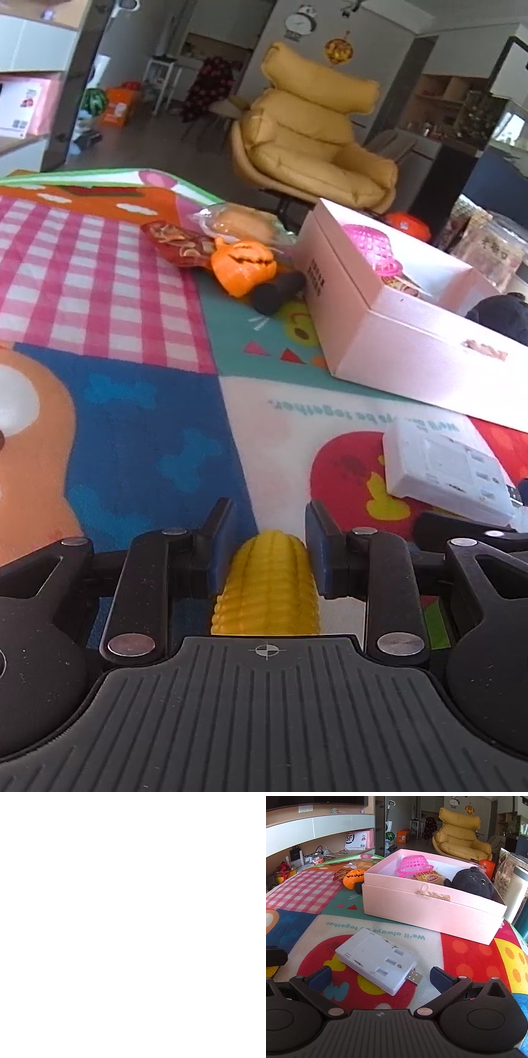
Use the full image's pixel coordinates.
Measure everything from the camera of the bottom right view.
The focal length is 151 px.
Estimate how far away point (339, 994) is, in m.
0.133
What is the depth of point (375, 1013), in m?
0.056
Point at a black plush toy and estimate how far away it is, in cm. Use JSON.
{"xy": [472, 882], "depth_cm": 16.0}
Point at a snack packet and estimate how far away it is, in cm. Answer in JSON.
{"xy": [428, 876], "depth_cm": 26.4}
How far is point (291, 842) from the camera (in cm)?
77.5
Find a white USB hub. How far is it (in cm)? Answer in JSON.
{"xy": [376, 960], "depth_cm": 13.0}
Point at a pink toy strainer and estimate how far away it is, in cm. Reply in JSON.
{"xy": [413, 865], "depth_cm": 27.2}
